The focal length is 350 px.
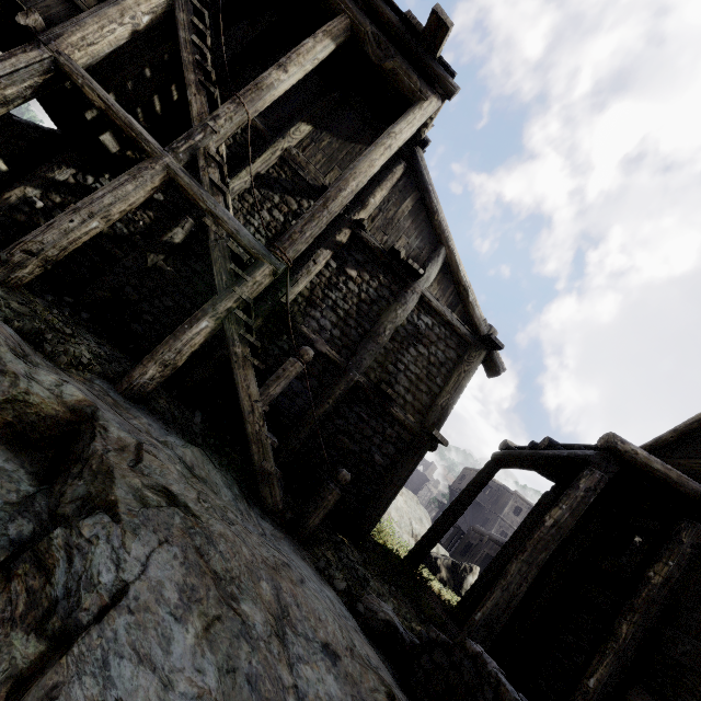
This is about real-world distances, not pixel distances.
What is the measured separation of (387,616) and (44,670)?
428cm

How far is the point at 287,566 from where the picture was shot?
407 centimetres

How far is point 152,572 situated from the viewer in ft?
9.80

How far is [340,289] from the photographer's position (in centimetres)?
860

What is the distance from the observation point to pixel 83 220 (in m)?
5.25

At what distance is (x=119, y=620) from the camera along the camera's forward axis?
8.50 ft

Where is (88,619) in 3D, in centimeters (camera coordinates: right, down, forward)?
(-190, 194, 254)

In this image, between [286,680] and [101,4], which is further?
[101,4]

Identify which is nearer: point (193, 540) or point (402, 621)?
point (193, 540)

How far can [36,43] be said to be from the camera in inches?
212

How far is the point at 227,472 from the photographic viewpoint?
552 centimetres

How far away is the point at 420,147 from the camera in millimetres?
9281

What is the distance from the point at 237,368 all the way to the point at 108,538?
9.61ft

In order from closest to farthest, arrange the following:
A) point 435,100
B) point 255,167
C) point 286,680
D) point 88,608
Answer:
point 88,608 < point 286,680 < point 435,100 < point 255,167

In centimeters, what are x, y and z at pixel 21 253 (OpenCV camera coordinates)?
(-466, -137, 496)

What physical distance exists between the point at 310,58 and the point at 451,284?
5.90m

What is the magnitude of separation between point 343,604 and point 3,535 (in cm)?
383

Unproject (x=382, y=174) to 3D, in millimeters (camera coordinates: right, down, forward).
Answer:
(856, -4655, 9281)

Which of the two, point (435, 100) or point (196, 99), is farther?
point (435, 100)

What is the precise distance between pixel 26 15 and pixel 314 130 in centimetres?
542

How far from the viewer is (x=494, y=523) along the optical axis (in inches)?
1286

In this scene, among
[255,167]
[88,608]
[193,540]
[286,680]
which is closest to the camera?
[88,608]

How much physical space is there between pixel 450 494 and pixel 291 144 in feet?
130
